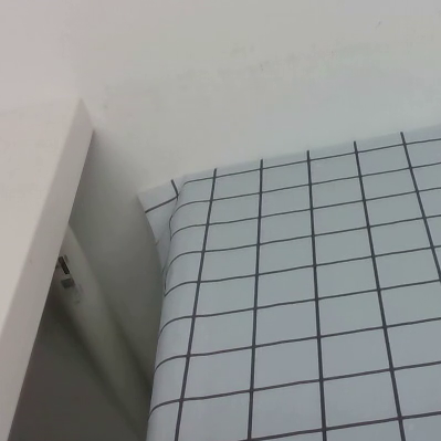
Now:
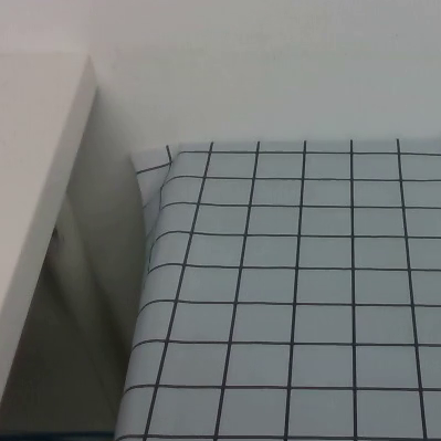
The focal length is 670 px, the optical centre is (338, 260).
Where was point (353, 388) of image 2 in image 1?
[390, 369]
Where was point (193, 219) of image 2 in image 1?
[204, 239]
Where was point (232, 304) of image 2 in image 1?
[252, 310]
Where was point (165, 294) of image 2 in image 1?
[182, 312]
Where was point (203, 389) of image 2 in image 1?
[231, 396]
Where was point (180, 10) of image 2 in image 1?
[161, 36]
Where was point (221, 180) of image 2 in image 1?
[228, 200]
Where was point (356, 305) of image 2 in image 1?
[381, 289]
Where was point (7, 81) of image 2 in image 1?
[2, 134]
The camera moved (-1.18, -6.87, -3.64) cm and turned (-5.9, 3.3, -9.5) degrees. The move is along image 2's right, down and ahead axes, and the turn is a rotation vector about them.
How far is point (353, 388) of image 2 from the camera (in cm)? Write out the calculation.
In image 1: (390, 369)
Lens distortion: small
With the camera's turn undone = (390, 369) rotated by (5.9, -3.3, 9.5) degrees = (338, 303)
Parallax in y = 303 − 388 = -85 px
Pixels from centre = 303 − 260 = 43 px
Depth = (focal length × move down − pixels from centre × move ahead) ÷ parallax = (670 × (-6.87) − 43 × (-3.64)) ÷ (-85) = (-4602.9 − (-156.52)) ÷ (-85) = -4446.38 ÷ (-85) = 52.3 cm
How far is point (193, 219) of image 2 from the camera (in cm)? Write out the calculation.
In image 1: (204, 239)
Lens distortion: small
With the camera's turn undone = (204, 239) rotated by (5.9, -3.3, 9.5) degrees = (173, 143)
Parallax in y = 143 − 219 = -76 px
Pixels from centre = 143 − 260 = -117 px
Depth = (focal length × move down − pixels from centre × move ahead) ÷ parallax = (670 × (-6.87) − (-117) × (-3.64)) ÷ (-76) = (-4602.9 − 425.88) ÷ (-76) = -5028.78 ÷ (-76) = 66.2 cm
